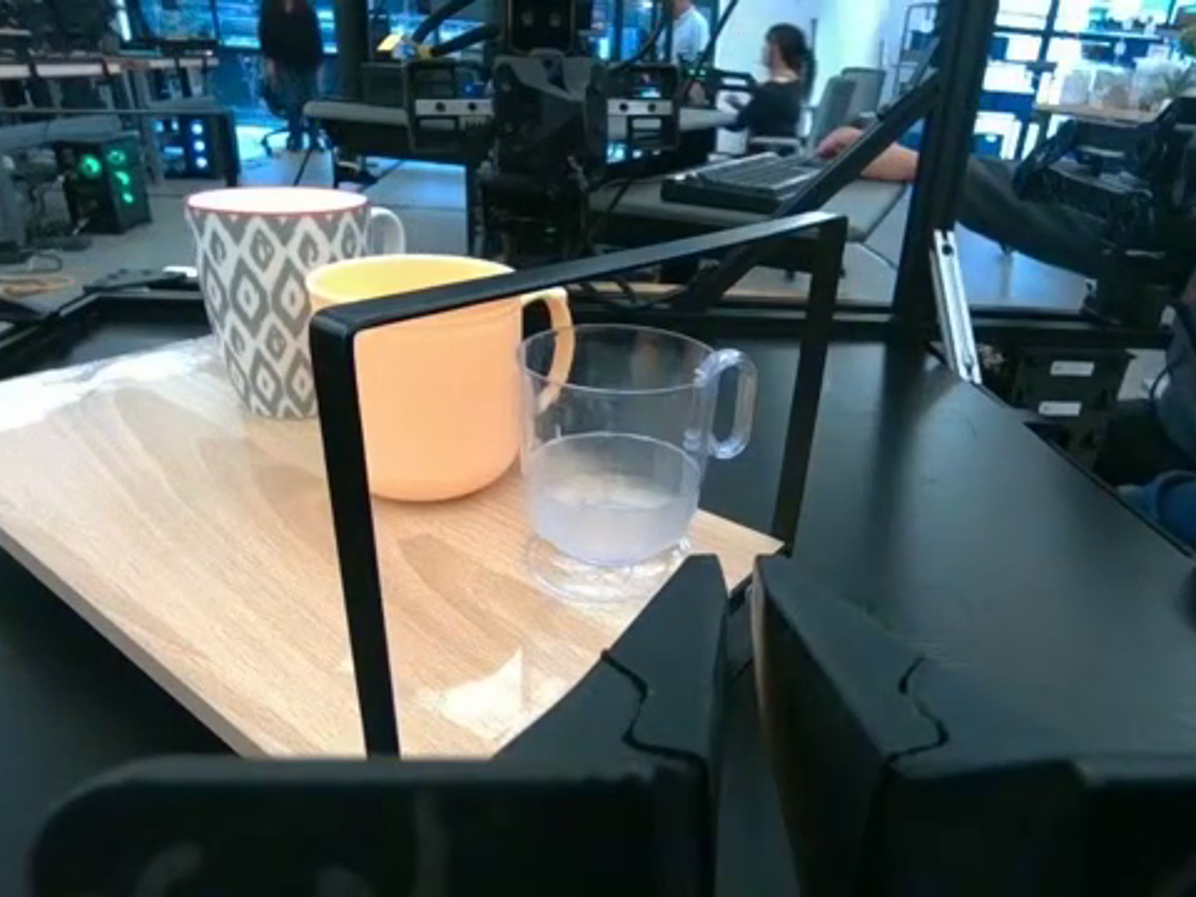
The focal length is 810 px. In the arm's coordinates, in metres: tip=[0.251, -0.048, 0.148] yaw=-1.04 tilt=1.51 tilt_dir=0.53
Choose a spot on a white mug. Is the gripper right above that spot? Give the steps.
White mug: pixel (275, 287)
Going straight down, the gripper lands: below the picture
Offset right in the picture ~ -0.197 m
Offset up in the picture ~ 0.290 m
Picture right, in the arm's axes = (cos(yaw), sin(yaw)) = (cos(-1.04), sin(-1.04)) = (0.506, -0.862)
Picture up, in the arm's axes = (-sin(yaw), cos(yaw)) = (0.862, 0.506)
Move = offset right * picture right + offset up * picture up = -0.197 * (0.506, -0.862) + 0.290 * (0.862, 0.506) = (0.150, 0.317) m
Target = tip + move = (0.251, -0.048) + (0.150, 0.317) = (0.401, 0.269) m
Length of the move = sqrt(0.150**2 + 0.317**2) = 0.351 m
Lined up (within 0.02 m)? 0.351 >= 0.02, so no
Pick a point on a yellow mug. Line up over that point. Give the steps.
Yellow mug: pixel (449, 377)
Going straight down, the gripper lands: below the picture
Offset right in the picture ~ -0.094 m
Offset up in the picture ~ 0.213 m
Picture right, in the arm's axes = (cos(yaw), sin(yaw)) = (cos(-1.04), sin(-1.04)) = (0.506, -0.862)
Picture up, in the arm's axes = (-sin(yaw), cos(yaw)) = (0.862, 0.506)
Move = offset right * picture right + offset up * picture up = -0.094 * (0.506, -0.862) + 0.213 * (0.862, 0.506) = (0.136, 0.189) m
Target = tip + move = (0.251, -0.048) + (0.136, 0.189) = (0.387, 0.141) m
Length of the move = sqrt(0.136**2 + 0.189**2) = 0.233 m
Already lined up (within 0.02 m)? 0.233 >= 0.02, so no
